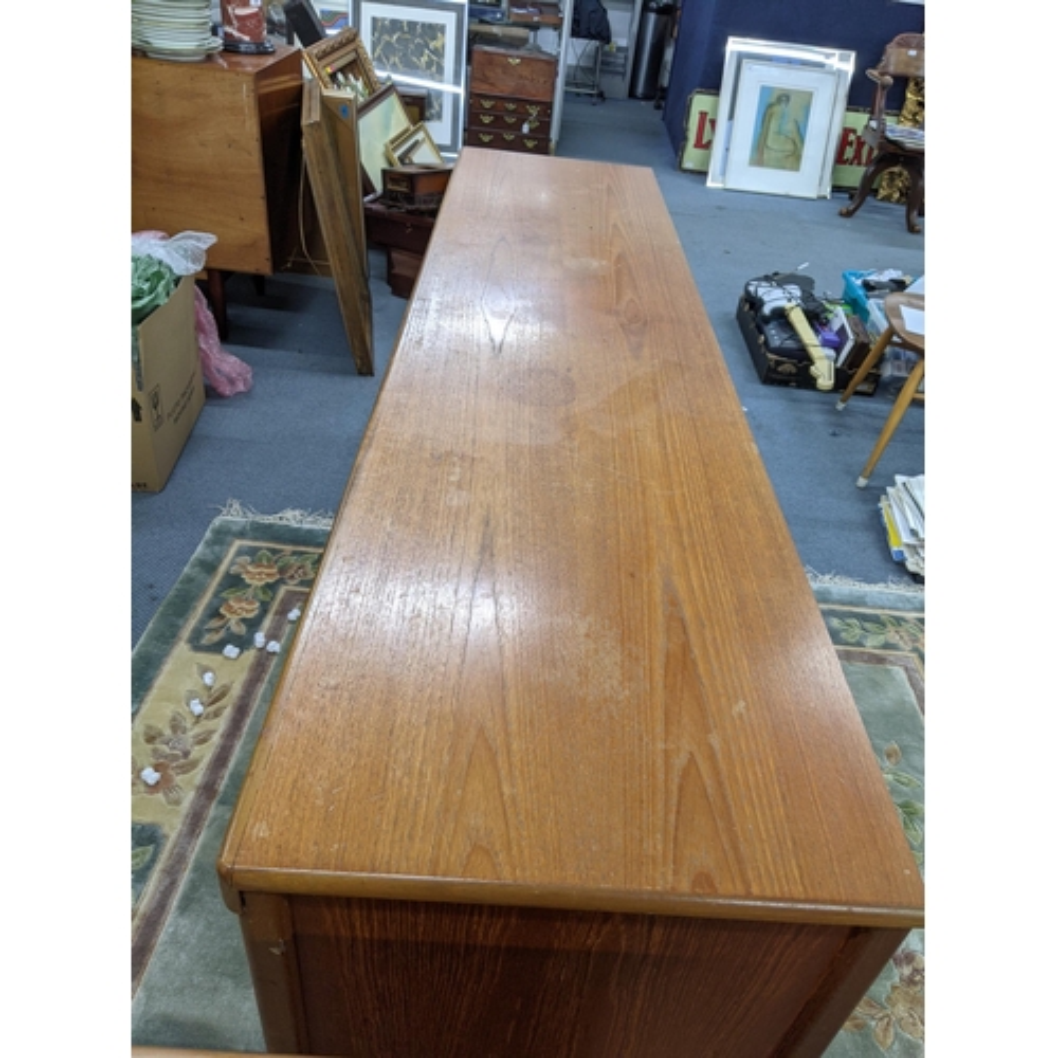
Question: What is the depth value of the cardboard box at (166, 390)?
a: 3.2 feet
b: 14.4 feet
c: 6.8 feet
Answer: c

